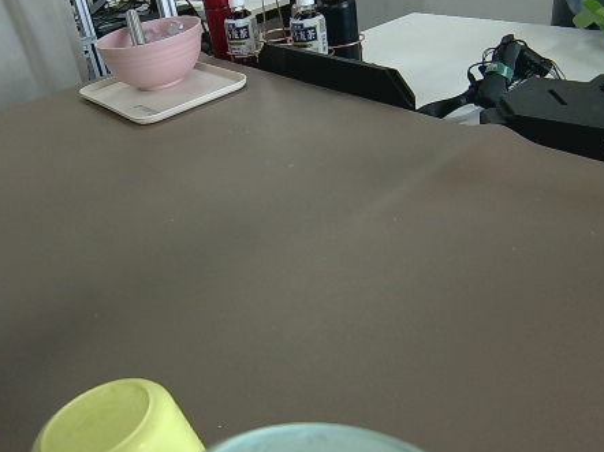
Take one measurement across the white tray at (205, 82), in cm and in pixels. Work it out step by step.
Actual size ≈ 26.5 cm
Edges: (99, 104), (245, 82)
Size in the image = √((245 − 99)² + (104 − 82)²) = 148 px
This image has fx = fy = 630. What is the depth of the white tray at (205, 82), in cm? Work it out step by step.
Depth = focal length × actual size ÷ size in the image = 630 × 26.5 ÷ 148 = 112.8 cm
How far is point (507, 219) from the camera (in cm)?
58.9
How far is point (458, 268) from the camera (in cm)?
54.0
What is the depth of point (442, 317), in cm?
49.1
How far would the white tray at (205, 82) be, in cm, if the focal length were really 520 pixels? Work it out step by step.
Depth = focal length × actual size ÷ size in the image = 520 × 26.5 ÷ 148 = 93.1 cm
